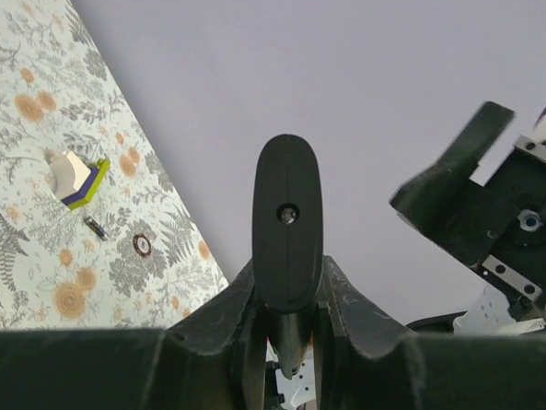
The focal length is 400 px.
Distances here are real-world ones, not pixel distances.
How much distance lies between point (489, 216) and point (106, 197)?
551 mm

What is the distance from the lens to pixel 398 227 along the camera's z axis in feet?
2.653

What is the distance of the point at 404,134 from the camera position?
0.742m

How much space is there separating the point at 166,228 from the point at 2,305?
34.1cm

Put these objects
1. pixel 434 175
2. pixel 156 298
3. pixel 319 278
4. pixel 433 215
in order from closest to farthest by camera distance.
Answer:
pixel 319 278 → pixel 434 175 → pixel 433 215 → pixel 156 298

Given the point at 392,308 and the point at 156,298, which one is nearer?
the point at 156,298

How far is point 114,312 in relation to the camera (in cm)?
55.6

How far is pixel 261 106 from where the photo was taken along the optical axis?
2.535 feet

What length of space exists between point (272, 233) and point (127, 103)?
783 mm

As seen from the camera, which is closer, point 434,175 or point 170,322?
point 434,175

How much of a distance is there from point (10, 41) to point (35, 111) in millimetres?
104

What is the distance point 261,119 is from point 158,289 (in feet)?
1.207

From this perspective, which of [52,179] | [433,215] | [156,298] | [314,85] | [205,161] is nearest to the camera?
[433,215]

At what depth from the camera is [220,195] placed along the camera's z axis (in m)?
0.852

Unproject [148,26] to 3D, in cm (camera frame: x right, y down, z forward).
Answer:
(-22.9, -33.2, 75.7)

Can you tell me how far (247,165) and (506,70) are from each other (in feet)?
1.682

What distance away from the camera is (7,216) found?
46.6cm

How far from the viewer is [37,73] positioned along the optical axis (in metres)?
0.595

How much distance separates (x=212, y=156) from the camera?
2.705 feet

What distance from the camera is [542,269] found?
0.229 m

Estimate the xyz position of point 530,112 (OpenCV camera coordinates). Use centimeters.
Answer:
(47.0, -16.8, 68.8)

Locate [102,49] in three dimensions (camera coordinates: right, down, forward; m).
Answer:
(-0.325, -0.298, 0.785)
